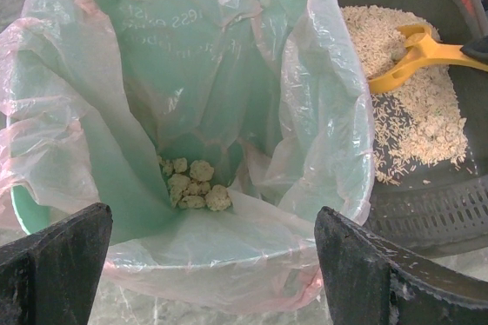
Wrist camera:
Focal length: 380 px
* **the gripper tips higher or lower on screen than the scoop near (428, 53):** Lower
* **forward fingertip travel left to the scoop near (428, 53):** 10.0 inches
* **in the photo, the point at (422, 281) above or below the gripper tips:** Below
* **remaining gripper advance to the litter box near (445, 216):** 5.1 inches
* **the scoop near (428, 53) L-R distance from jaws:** 8.3 inches to the right
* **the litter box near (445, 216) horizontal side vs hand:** Right
